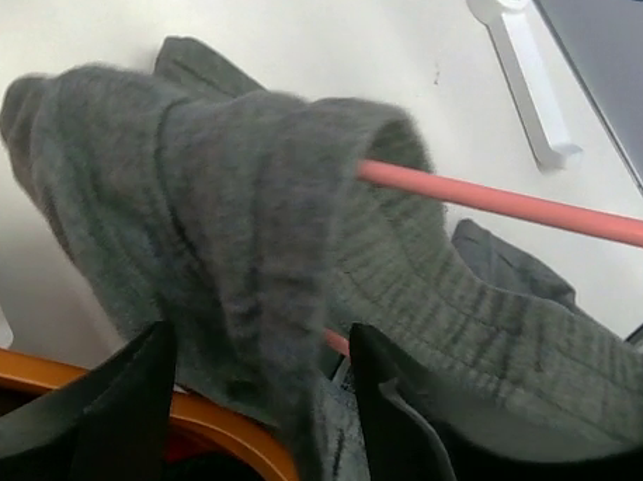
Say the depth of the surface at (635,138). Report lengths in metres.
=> It's 0.639 m away.
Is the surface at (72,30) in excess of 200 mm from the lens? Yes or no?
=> Yes.
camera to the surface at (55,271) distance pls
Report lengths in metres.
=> 0.324 m from the camera.
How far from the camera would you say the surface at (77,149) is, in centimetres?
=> Maybe 13.9 cm.
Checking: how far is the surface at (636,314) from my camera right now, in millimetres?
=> The surface at (636,314) sits about 547 mm away.
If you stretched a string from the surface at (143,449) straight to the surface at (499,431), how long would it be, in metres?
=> It comes to 0.069 m.
